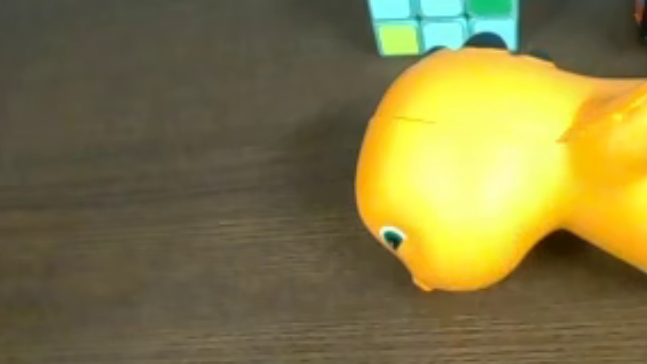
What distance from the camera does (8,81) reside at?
0.360 m

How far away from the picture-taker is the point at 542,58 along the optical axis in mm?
281

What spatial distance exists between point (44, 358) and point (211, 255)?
0.215ft

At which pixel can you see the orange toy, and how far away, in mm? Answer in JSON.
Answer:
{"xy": [618, 175], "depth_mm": 179}

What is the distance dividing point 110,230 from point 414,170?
0.137 metres

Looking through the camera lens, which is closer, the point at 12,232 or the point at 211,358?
the point at 211,358

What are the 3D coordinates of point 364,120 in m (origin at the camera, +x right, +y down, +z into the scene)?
(0.016, -0.024, 0.290)

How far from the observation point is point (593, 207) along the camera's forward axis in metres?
0.189

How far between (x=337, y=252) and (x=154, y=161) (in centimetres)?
9.3

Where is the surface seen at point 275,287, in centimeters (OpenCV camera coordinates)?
(-1.6, 3.6, 25.0)

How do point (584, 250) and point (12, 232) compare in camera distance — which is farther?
point (12, 232)

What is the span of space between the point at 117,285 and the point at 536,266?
145 millimetres

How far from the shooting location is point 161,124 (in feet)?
1.034

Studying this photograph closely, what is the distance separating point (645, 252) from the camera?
0.191 metres

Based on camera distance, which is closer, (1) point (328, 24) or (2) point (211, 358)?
(2) point (211, 358)

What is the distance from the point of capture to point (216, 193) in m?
0.284

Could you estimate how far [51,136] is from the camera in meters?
0.327

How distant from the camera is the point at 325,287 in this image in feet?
0.805
